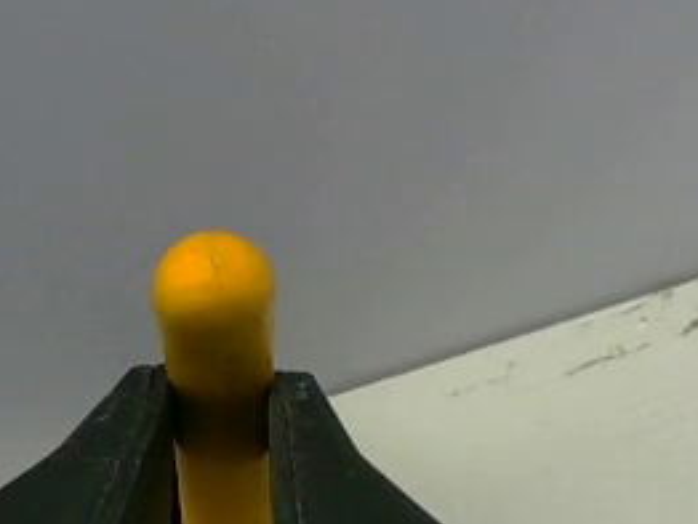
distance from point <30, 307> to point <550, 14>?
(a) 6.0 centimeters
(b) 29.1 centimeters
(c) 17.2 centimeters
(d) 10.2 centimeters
c
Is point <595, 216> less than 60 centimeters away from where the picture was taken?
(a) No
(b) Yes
b
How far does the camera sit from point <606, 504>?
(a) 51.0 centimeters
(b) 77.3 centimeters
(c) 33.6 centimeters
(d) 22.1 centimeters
c
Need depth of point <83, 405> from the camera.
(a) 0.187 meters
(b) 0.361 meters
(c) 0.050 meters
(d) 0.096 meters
b
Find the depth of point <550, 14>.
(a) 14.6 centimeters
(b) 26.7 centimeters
b
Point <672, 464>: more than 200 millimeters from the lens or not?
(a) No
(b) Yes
b
